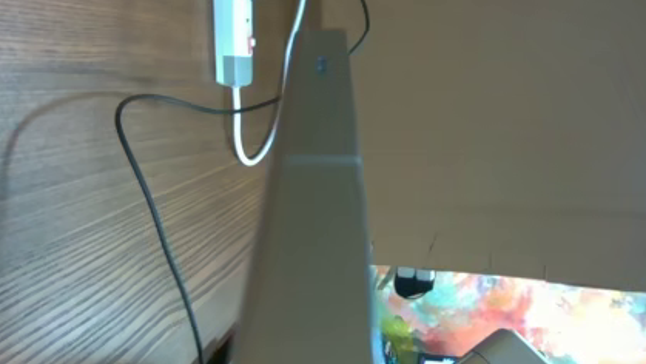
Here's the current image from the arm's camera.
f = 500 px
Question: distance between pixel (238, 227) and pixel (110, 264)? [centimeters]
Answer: 24.4 cm.

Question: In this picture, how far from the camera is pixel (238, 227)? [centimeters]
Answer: 63.1 cm.

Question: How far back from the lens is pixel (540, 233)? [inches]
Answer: 36.2 in.

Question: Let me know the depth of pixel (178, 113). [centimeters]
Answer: 48.2 cm.

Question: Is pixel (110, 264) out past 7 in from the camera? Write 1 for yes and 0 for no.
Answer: 1

